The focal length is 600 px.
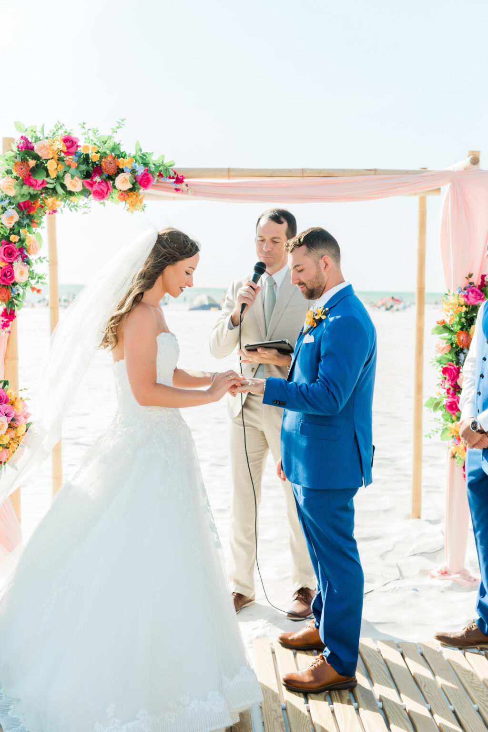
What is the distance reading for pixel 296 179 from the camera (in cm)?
393

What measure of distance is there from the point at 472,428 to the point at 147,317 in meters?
1.67

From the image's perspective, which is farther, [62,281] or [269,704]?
[62,281]

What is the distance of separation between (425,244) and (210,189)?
6.29 feet

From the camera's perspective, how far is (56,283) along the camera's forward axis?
14.3ft

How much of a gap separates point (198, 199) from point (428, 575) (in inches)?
116

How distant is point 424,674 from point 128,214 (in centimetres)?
285

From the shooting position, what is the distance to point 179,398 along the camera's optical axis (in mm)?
2580

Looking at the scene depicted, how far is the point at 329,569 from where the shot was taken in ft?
8.66

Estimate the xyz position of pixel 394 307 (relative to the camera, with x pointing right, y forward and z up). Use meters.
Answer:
(8.89, 35.34, 3.44)

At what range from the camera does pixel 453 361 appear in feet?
12.9

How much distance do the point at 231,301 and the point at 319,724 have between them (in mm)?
2243

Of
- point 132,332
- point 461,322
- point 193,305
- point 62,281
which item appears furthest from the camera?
point 62,281

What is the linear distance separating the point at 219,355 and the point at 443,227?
5.66 feet

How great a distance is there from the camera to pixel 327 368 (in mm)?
2480

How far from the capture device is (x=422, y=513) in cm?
524

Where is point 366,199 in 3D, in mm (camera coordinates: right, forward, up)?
(827, 4059, 1124)

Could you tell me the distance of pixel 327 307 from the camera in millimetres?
2629

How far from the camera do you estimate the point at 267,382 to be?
2.60 m

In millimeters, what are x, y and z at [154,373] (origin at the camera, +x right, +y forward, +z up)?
(-382, 2562, -32)

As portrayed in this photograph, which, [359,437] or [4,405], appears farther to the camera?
[4,405]

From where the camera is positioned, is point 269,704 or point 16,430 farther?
point 16,430

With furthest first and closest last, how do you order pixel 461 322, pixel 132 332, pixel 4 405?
1. pixel 461 322
2. pixel 4 405
3. pixel 132 332
